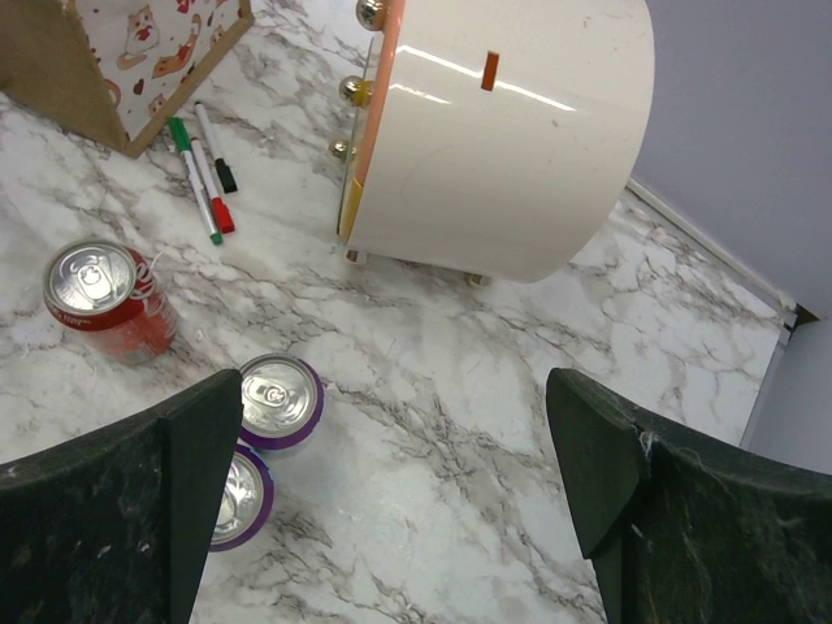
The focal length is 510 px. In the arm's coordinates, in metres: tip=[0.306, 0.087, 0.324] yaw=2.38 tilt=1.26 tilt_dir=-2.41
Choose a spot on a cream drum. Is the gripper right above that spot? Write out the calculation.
Cream drum: at (508, 130)
Where the gripper would land: (320, 466)
Error right in the image ≈ 0.086 m
Error up in the image ≈ 0.175 m
Image right, in the arm's axes = (cos(yaw), sin(yaw)) = (cos(2.38), sin(2.38)) = (-0.724, 0.690)
Image up, in the arm's axes = (-sin(yaw), cos(yaw)) = (-0.690, -0.724)
Move = error right × image right + error up × image up = 0.086 × (-0.724, 0.690) + 0.175 × (-0.690, -0.724) = (-0.183, -0.067) m
Target = tip + move = (0.306, 0.087) + (-0.183, -0.067) = (0.123, 0.020) m
Length of the move = √((-0.183)² + (-0.067)²) = 0.195 m
Lined up (within 0.02 m)? 0.195 ≥ 0.02, so no
